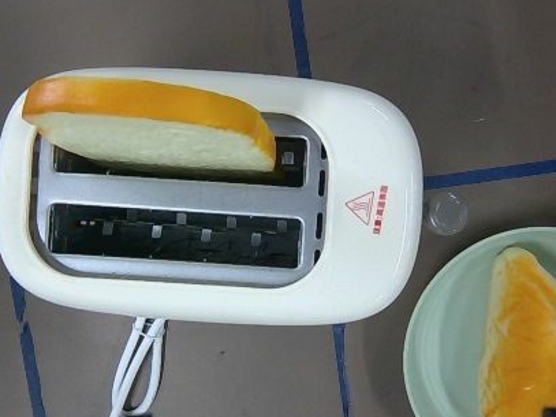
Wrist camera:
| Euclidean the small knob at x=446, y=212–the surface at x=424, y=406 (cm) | 20.6 |
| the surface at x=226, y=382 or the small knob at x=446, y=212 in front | small knob at x=446, y=212 |
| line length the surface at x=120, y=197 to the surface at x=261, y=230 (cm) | 7.5 |
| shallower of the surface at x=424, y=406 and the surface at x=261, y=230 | surface at x=261, y=230 |
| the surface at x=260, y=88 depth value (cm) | 32.2 |
